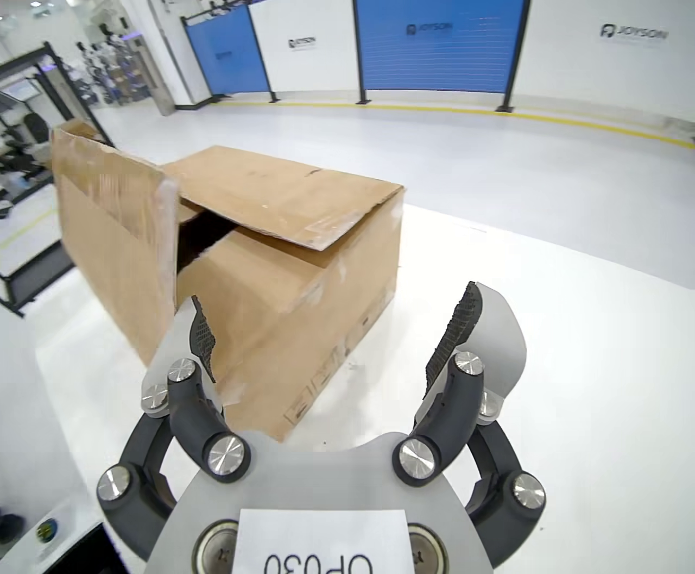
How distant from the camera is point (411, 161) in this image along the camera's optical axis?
6.104ft

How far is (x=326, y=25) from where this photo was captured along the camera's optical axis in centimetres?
255.6

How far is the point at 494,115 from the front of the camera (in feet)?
7.167

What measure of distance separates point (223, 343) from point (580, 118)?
3101mm

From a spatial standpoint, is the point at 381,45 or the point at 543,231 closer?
the point at 543,231

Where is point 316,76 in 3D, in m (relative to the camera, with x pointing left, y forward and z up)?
(0.175, 3.040, 2.424)

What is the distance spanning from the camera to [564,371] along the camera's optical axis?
25.4 cm

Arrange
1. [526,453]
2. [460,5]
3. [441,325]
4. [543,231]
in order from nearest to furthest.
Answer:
[526,453], [441,325], [543,231], [460,5]

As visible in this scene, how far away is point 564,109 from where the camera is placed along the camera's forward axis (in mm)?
1975

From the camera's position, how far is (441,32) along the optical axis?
208.8 cm

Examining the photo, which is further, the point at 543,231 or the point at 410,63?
the point at 410,63

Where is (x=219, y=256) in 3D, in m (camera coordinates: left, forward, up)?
(0.095, 0.221, 0.017)

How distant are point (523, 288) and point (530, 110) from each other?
9.159 feet

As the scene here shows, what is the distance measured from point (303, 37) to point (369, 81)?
36.21 inches

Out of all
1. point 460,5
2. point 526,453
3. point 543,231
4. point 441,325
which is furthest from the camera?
point 460,5

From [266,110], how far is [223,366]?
386.4cm

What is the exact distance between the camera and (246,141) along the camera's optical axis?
2614mm

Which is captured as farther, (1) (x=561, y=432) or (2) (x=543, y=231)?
(2) (x=543, y=231)

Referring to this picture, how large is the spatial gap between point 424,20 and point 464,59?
19.14 inches

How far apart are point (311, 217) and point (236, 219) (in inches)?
2.60

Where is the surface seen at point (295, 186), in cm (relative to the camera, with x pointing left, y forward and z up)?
(3.5, 24.8, 8.6)

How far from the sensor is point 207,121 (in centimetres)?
332.2

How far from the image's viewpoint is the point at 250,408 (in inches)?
7.32
